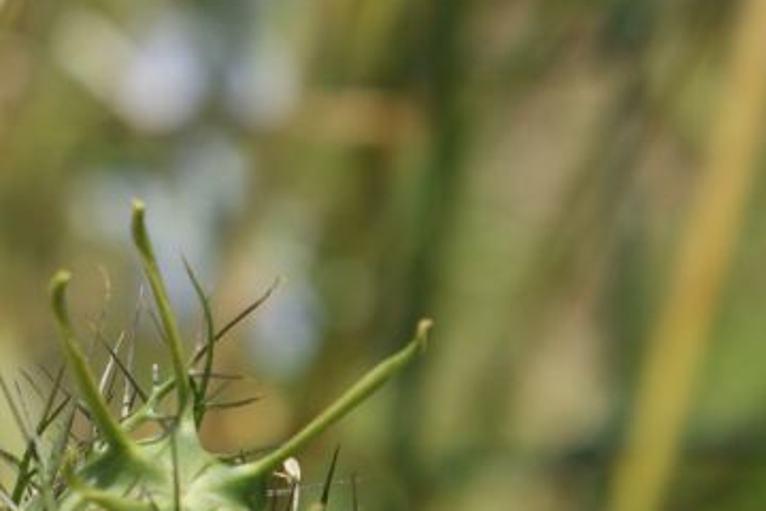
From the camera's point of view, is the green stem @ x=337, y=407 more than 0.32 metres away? no
